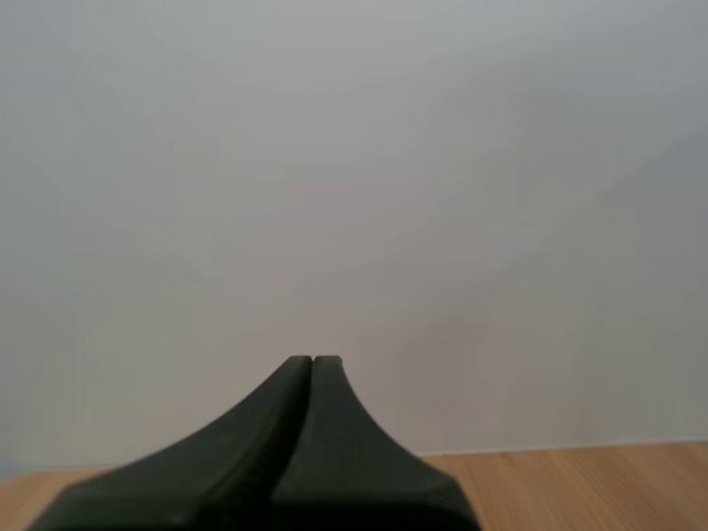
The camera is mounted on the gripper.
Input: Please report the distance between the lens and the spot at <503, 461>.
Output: 46.5cm.
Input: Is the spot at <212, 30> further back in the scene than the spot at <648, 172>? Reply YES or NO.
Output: NO.
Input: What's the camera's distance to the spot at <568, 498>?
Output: 41.7cm.
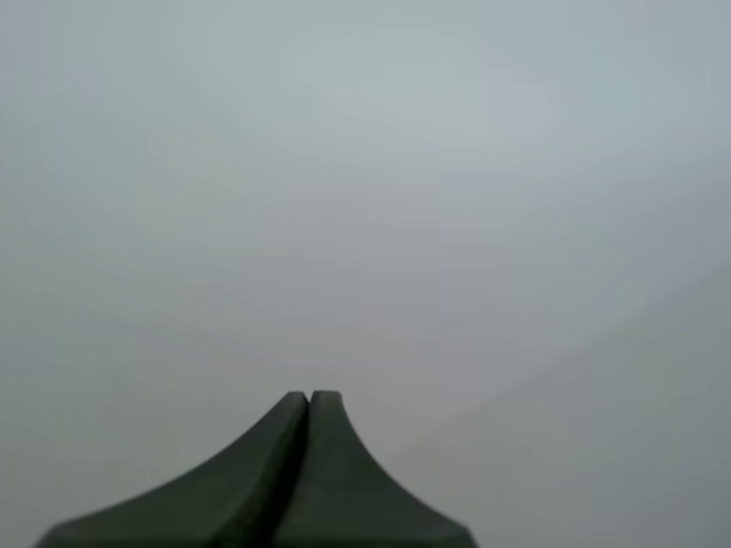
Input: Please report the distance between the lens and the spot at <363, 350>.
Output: 31.2cm.
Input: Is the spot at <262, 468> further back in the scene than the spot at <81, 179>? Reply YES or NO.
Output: NO.
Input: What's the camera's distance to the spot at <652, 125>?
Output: 32.7cm.
